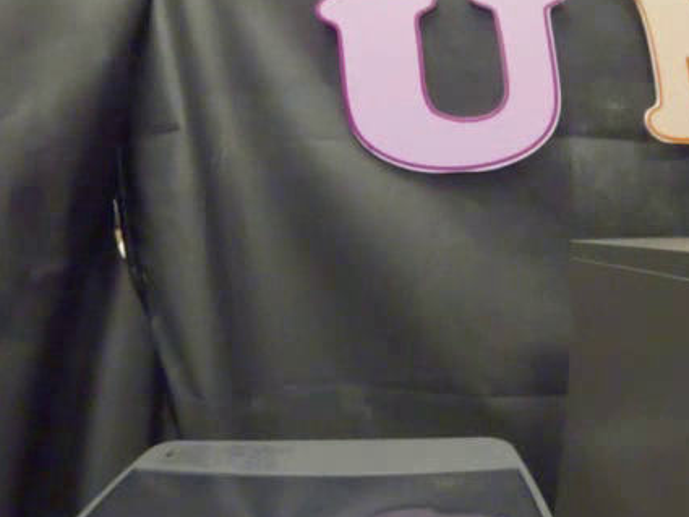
How far do you reckon the surface at 430,511 is from the surface at 89,255? 45.8 cm.
I'm trying to tell which is farther from the camera, the surface at 430,511 or the surface at 521,435. The surface at 521,435.
Guess how far the surface at 587,143 is from the lens. 58.3 cm.
Distance between the surface at 409,107 and the surface at 521,435 please 48.1 cm.
the camera and the surface at 161,261 more than 140 cm apart? No.
What distance separates the surface at 89,255 from the camera? 54.5 cm.
Work out how far the surface at 409,107 is from the camera's viewpoint. 61.2 cm.
